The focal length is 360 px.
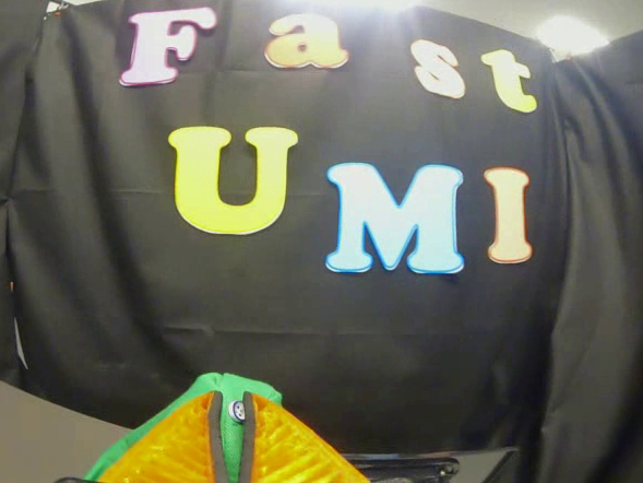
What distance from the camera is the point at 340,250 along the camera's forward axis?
2.882 ft

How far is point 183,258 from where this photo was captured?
0.84m

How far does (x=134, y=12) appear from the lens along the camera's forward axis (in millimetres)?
760

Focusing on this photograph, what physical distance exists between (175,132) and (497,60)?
3.479 feet

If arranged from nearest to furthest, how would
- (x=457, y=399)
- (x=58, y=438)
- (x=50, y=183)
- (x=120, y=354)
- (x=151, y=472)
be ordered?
(x=151, y=472) < (x=58, y=438) < (x=50, y=183) < (x=120, y=354) < (x=457, y=399)

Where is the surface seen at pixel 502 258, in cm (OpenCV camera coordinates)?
(51.9, 4.8, 92.1)

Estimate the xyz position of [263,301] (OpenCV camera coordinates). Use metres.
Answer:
(-0.140, 0.169, 0.865)

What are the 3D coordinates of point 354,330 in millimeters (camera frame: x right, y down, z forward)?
(89, 254, 879)

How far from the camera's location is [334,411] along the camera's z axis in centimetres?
87.4

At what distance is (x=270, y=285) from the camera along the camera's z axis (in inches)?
34.15

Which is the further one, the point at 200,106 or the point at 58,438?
the point at 200,106

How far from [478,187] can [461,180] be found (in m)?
0.06

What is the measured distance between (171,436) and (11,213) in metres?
1.01

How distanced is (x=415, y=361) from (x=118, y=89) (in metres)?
1.17

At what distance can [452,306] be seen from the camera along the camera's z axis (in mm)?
901

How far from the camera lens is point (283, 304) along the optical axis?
869 millimetres

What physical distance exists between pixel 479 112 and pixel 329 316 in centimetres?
79.1

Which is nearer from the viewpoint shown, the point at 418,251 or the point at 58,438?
the point at 58,438

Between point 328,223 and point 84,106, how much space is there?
29.87 inches

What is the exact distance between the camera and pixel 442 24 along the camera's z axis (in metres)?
0.92

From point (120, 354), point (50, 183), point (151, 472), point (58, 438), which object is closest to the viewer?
point (151, 472)

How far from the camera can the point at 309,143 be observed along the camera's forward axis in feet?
2.88
